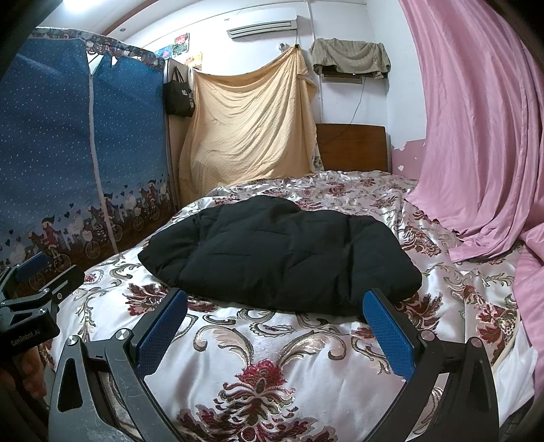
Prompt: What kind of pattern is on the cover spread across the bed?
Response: A floral, leafy scroll pattern.

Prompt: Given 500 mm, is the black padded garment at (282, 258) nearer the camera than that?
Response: yep

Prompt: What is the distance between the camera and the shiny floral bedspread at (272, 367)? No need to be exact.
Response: about 162 mm

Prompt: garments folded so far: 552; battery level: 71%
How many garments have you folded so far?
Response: I have folded 552 garments so far.

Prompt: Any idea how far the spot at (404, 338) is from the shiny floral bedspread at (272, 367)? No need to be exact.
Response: about 140 mm

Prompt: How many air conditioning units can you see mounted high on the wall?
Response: One.

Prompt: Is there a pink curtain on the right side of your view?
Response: Yes, there is.

